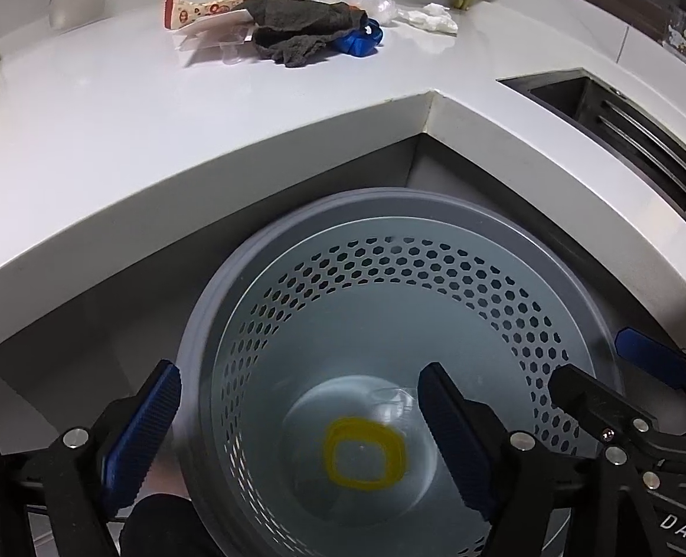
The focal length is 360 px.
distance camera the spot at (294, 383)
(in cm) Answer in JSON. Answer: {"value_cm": 35.3}
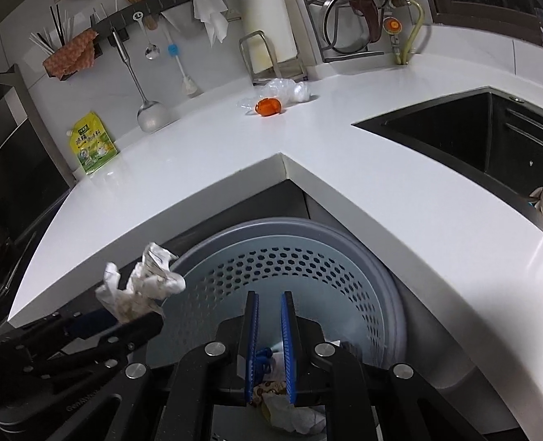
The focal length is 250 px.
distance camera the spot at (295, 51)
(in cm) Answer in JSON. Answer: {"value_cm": 46.9}
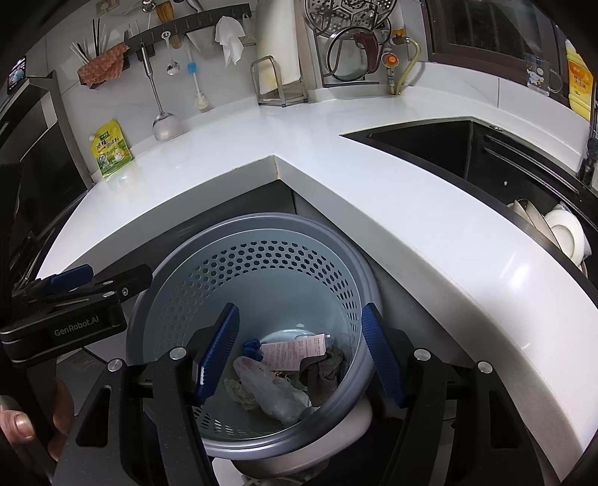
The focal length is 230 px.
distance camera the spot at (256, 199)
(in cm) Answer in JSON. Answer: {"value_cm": 30.0}
